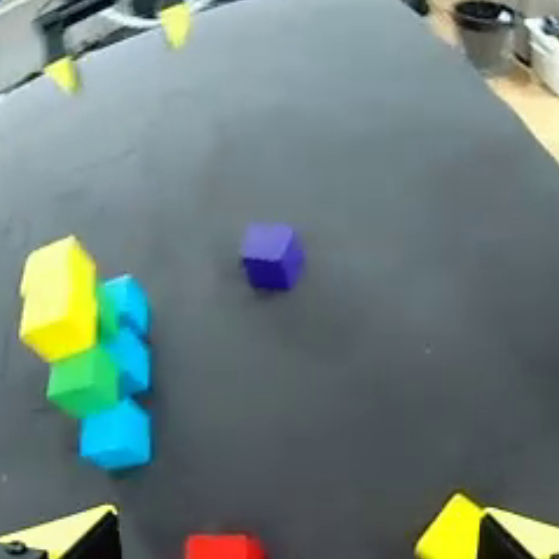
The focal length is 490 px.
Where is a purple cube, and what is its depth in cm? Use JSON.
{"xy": [270, 244], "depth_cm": 30.8}
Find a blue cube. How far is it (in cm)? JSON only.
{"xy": [115, 436], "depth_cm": 25.8}
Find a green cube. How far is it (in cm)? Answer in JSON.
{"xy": [83, 382], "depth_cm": 24.4}
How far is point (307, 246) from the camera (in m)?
0.342
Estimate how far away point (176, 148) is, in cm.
44.2
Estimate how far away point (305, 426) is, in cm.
27.2
